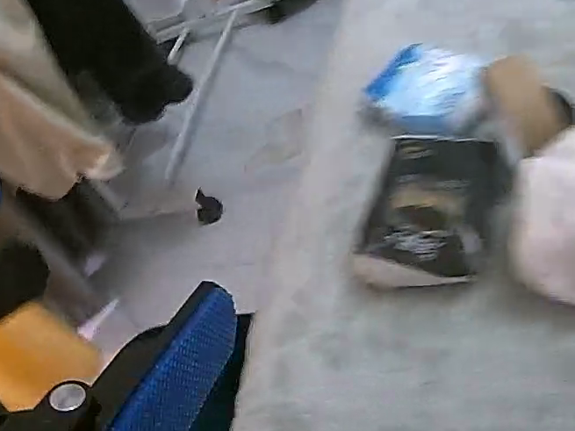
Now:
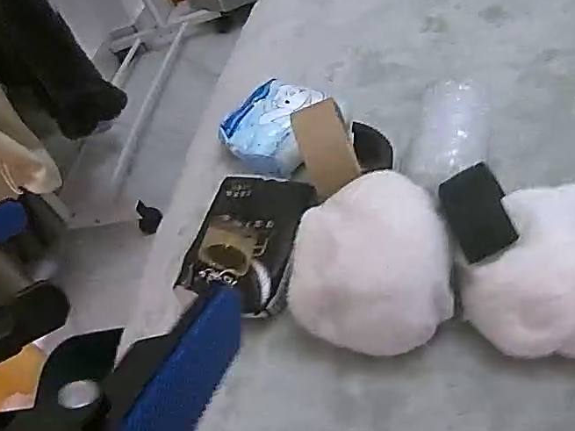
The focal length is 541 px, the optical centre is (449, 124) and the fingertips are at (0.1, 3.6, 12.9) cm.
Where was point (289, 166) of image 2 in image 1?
[462, 125]
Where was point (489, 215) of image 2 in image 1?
out of view
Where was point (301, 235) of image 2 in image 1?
[525, 186]
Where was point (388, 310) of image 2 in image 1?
out of view
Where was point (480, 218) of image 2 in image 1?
out of view
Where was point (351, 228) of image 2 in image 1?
out of view
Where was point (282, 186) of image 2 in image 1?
[459, 145]
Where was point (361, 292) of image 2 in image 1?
out of view
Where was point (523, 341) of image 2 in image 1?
out of view
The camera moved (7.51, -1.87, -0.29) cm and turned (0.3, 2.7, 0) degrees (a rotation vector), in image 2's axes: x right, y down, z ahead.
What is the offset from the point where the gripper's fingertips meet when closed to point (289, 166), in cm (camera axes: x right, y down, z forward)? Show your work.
Match in image 1: (462, 125)
Lens distortion: small
Without the rotation = (462, 125) rotated by (-0.3, -2.7, 0) degrees = (437, 128)
Disparity in x = 437 - 289 = 148 px
Pixels from centre = 437 - 449 = -12 px
Depth = (focal length × move right - pixels from centre × move ahead) / disparity = (541 × 7.51 - (-12) × (-0.29)) / 148 = (4062.91 - 3.48) / 148 = 4059.43 / 148 = 27.4 cm
Right of the camera ≈ -8.4 cm
Down from the camera ≈ 2.2 cm
From the fingertips = (right, down, depth) - fingertips = (-8.4, 2.2, 27.4) - (0.1, 3.6, 12.9) = (-8.5, -1.4, 14.5) cm
Between the fingers? no
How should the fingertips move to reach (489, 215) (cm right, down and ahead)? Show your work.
Match in image 1: out of view, so can't triangulate
Estimated depth ≈ 18.3 cm
Right of the camera = (x - centre x) × depth / focal length = (489 - 449) × 18.3 / 541 = 1.4 cm
Down from the camera = (y - centre y) × depth / focal length = (215 - 124) × 18.3 / 541 = 3.1 cm
From the fingertips = (right, down, depth) - fingertips = (1.4, 3.1, 18.3) - (0.1, 3.6, 12.9) = (1.3, -0.5, 5.4) cm
Between the fingers? no
